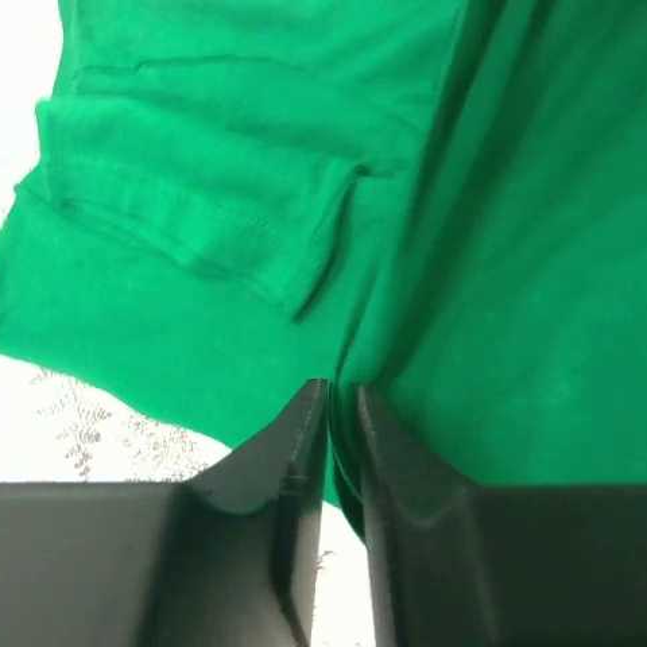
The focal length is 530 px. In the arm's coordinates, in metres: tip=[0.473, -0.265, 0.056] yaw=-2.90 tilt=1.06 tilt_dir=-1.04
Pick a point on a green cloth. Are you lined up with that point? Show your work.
Green cloth: pixel (496, 212)
Where the gripper would land if lowered straight down: (381, 391)
Gap right in the picture ≈ 0.038 m
Gap up in the picture ≈ 0.058 m
Picture right, in the arm's axes = (cos(yaw), sin(yaw)) = (cos(-2.90), sin(-2.90)) = (-0.971, -0.239)
Picture up, in the arm's axes = (-sin(yaw), cos(yaw)) = (0.239, -0.971)
Move = gap right × picture right + gap up × picture up = 0.038 × (-0.971, -0.239) + 0.058 × (0.239, -0.971) = (-0.023, -0.065) m
Goal = tip + move = (0.473, -0.265) + (-0.023, -0.065) = (0.450, -0.330) m
Distance to move = √((-0.023)² + (-0.065)²) = 0.069 m
Lined up (within 0.02 m)? 0.069 ≥ 0.02, so no
